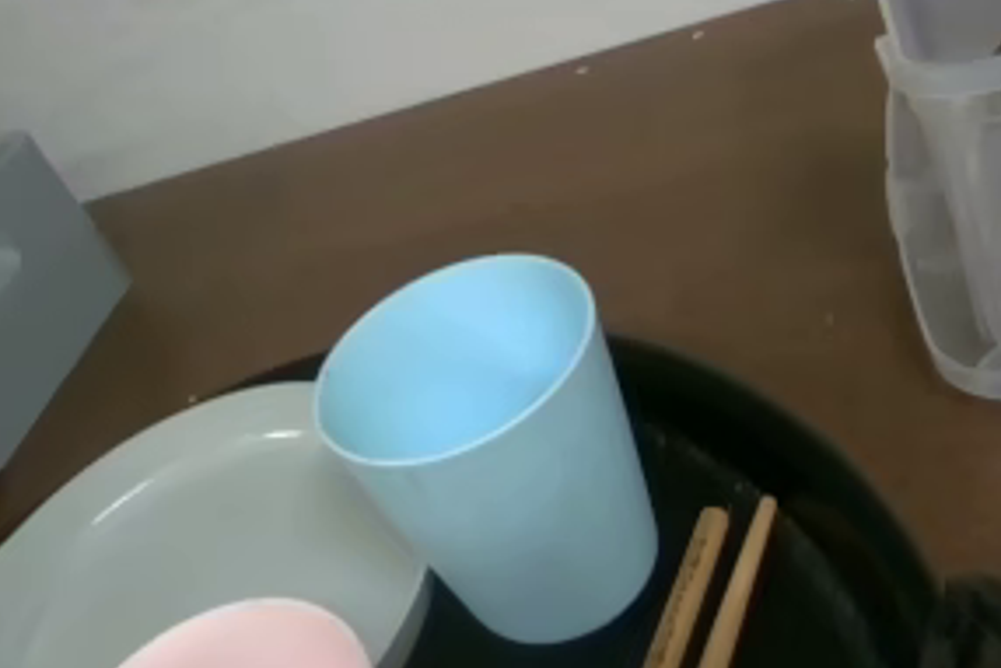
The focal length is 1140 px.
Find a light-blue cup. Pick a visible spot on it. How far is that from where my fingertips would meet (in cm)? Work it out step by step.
Where the fingertips would meet: pixel (372, 626), depth ≈ 9.5 cm
Light-blue cup: pixel (519, 547), depth ≈ 27.7 cm
Ahead = object depth − fingertip depth = 27.7 − 9.5 = 18.2 cm
Right of the fingertips ≈ 3.6 cm
Down from the fingertips ≈ 4.8 cm
Total distance = √(ahead² + right² + down²) = √(18.2² + 3.6² + 4.8²) = 19.2 cm
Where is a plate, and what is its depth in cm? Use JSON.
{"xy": [218, 515], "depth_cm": 41.4}
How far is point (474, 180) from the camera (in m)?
0.565
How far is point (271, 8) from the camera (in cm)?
66.7
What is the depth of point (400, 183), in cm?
59.8
